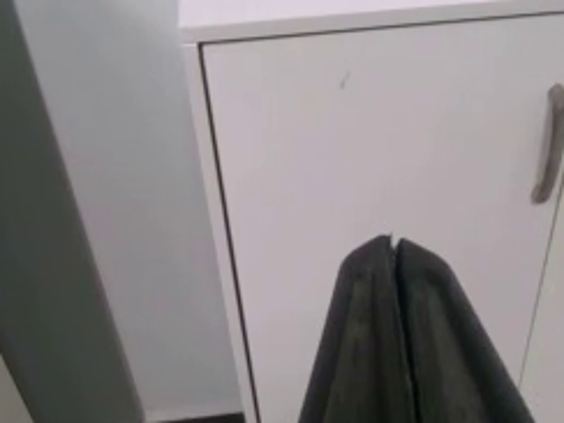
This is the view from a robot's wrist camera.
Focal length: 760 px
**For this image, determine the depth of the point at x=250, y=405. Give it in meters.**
Somewhere near 0.689 meters.

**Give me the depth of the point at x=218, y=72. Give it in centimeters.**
That's 49.3 centimeters.

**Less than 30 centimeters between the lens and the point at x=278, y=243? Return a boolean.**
False

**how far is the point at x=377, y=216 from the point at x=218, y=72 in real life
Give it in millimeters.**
That's roughly 166 millimeters.

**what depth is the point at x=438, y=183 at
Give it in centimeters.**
The camera is 56.5 centimeters from the point at x=438, y=183.

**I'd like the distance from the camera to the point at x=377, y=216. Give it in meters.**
The depth is 0.577 meters.

